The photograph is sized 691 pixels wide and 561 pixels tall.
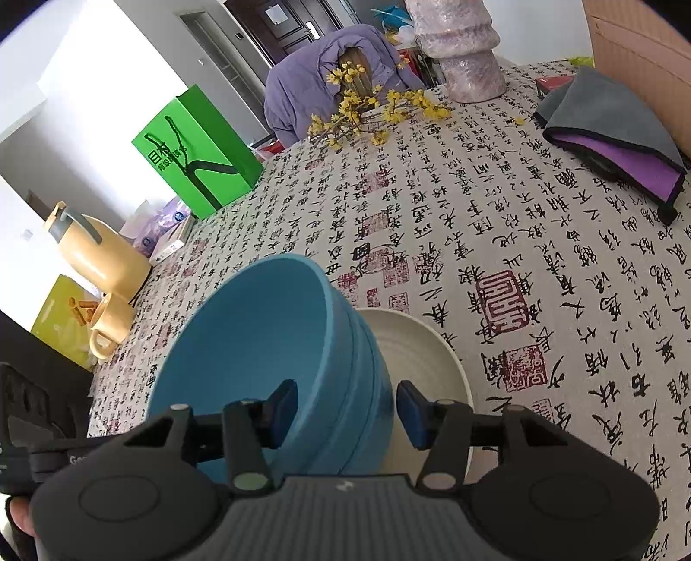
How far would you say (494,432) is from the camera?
82 mm

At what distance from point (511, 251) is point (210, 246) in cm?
51.1

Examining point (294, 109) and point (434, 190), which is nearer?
point (434, 190)

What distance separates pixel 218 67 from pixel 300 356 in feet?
12.146

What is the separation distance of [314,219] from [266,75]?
4.393 metres

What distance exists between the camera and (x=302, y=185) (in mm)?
512

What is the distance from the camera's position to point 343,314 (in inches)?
4.95

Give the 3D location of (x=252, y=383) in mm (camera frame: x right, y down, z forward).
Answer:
(-61, 46, 198)

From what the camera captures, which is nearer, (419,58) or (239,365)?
(239,365)

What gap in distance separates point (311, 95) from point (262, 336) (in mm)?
1124

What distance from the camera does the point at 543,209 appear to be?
255mm

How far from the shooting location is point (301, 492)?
53 millimetres

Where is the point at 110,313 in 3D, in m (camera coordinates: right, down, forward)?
(-0.484, 0.004, 0.530)

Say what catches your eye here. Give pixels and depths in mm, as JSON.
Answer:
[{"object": "calligraphy-print tablecloth", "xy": [539, 241], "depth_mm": 241}, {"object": "purple jacket", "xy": [302, 90], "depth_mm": 965}]

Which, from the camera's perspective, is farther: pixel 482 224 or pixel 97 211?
pixel 97 211

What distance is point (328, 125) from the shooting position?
519 millimetres

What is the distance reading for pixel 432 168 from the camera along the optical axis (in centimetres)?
37.0

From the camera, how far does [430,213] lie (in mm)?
324
